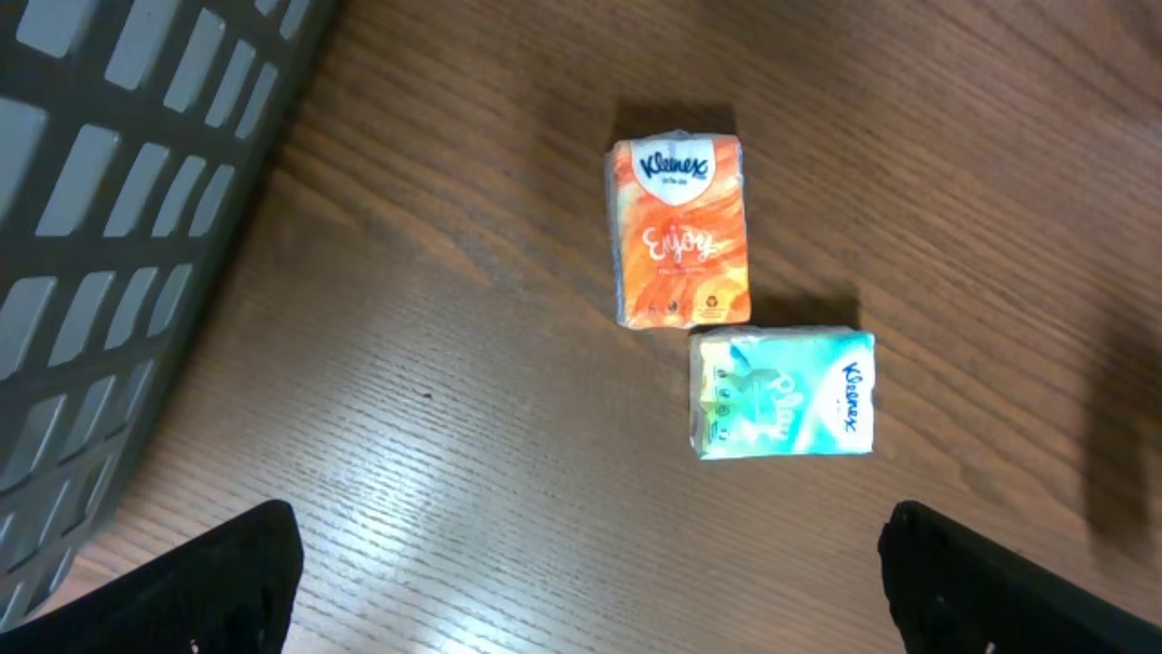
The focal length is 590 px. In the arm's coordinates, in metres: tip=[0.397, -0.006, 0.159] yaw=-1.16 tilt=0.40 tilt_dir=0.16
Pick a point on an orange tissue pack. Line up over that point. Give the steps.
Orange tissue pack: pixel (676, 169)
Where the gripper would land: (542, 379)
Gap right in the picture: about 0.051 m
Gap up in the picture: about 0.087 m
Picture right, in the arm's axes = (cos(yaw), sin(yaw)) = (cos(-1.16), sin(-1.16)) = (0.399, -0.917)
Picture up, in the arm's axes = (-sin(yaw), cos(yaw)) = (0.917, 0.399)
Move = gap right * picture right + gap up * picture up = 0.051 * (0.399, -0.917) + 0.087 * (0.917, 0.399) = (0.100, -0.012) m
New position = tip + move = (0.397, -0.006) + (0.100, -0.012) = (0.497, -0.018) m
Distance to move = sqrt(0.100^2 + (-0.012)^2) = 0.101 m
Already lined up (within 0.02 m)? 0.101 >= 0.02, so no
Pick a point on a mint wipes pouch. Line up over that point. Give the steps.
Mint wipes pouch: pixel (781, 380)
Where the gripper would land: (542, 379)
Gap right in the picture: about 0.096 m
Gap up in the picture: about 0.004 m
Picture right, in the arm's axes = (cos(yaw), sin(yaw)) = (cos(-1.16), sin(-1.16)) = (0.399, -0.917)
Picture up, in the arm's axes = (-sin(yaw), cos(yaw)) = (0.917, 0.399)
Move = gap right * picture right + gap up * picture up = 0.096 * (0.399, -0.917) + 0.004 * (0.917, 0.399) = (0.042, -0.086) m
New position = tip + move = (0.397, -0.006) + (0.042, -0.086) = (0.439, -0.092) m
Distance to move = sqrt(0.042^2 + (-0.086)^2) = 0.096 m
Already lined up (within 0.02 m)? 0.096 >= 0.02, so no
